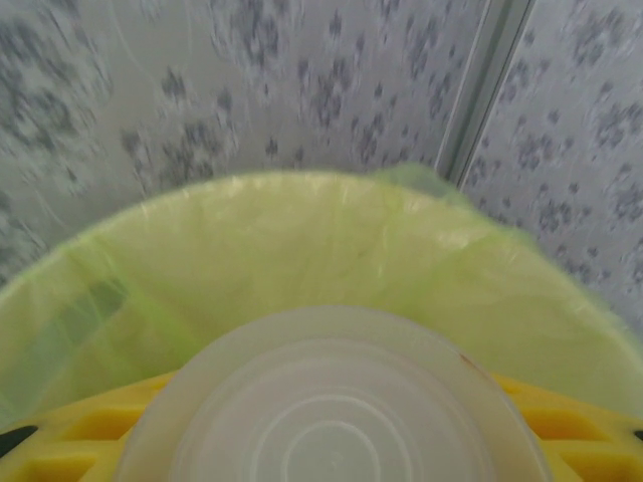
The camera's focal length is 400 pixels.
How much distance separates the camera from point (358,58)?
Answer: 28.4 cm
Point (541,269) is less than 8 cm from camera, true?
Answer: nope
Camera-to-point (537,303) range?
Answer: 17.3 cm
Where along the depth axis is point (397,366), counting from the camera?
Answer: 6.1 cm
Depth-wise, which is further back, point (9,368) or point (390,52)?
Answer: point (390,52)
How far from the camera would you say point (423,170) is?
Answer: 50.6 cm
Estimate the true distance between point (397,366) and point (537,303).
Answer: 13.9 cm
